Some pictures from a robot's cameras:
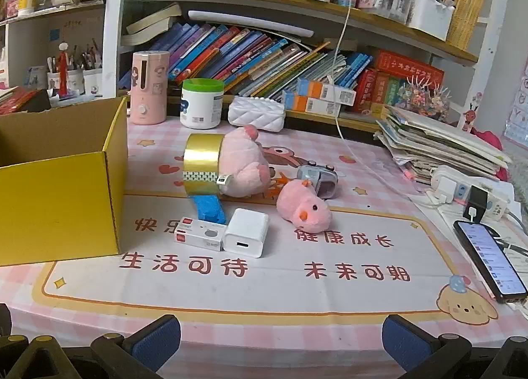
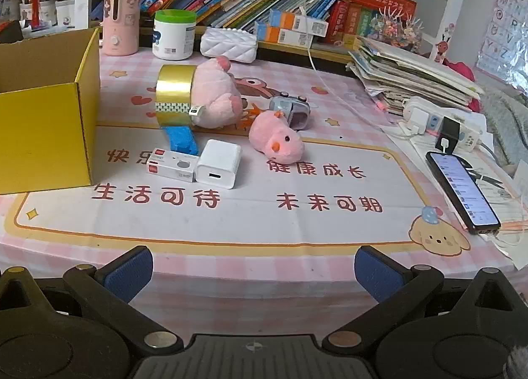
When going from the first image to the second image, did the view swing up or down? Down
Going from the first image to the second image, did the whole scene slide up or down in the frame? Up
